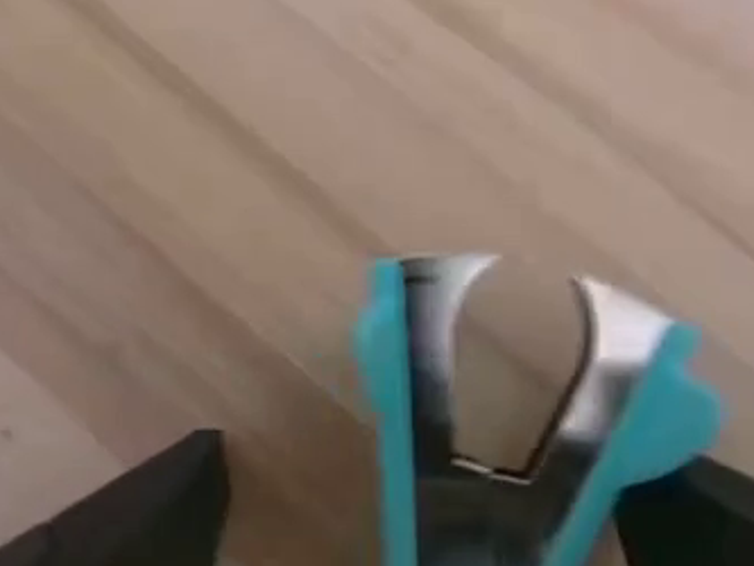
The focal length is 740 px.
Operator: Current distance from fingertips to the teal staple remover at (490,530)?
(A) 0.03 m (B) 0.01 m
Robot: (A)
